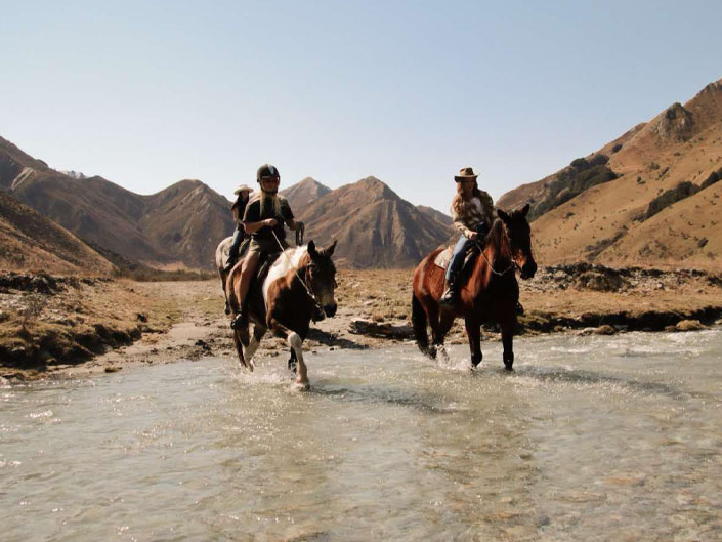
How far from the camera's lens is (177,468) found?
5.08m

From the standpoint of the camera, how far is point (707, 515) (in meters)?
3.80

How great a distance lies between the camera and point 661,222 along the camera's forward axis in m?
73.2

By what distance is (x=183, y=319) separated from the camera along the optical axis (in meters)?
21.0

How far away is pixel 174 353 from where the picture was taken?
13.6 metres

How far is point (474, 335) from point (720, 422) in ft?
15.2

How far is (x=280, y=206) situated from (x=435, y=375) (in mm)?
4401

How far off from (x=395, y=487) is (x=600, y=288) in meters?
22.3

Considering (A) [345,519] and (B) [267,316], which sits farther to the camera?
(B) [267,316]

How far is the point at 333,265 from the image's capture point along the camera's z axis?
9134mm

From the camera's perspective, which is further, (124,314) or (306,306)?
(124,314)

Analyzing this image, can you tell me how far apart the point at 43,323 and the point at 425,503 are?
39.1 feet

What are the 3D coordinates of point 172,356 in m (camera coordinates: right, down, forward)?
(-4.53, 2.04, 13.28)

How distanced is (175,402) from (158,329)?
999cm

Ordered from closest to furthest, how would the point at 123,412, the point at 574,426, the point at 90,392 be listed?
the point at 574,426
the point at 123,412
the point at 90,392

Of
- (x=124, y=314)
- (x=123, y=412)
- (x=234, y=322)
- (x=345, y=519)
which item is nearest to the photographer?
(x=345, y=519)

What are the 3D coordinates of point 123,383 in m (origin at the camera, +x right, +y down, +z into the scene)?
(-4.20, 1.99, 9.77)

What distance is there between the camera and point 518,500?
4176 mm

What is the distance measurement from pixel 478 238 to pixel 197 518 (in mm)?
7610

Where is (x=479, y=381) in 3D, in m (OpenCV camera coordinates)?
(2.00, 1.86, 9.29)

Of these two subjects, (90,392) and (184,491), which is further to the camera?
(90,392)

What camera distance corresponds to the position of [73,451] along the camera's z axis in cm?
568

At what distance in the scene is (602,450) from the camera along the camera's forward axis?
5352 millimetres
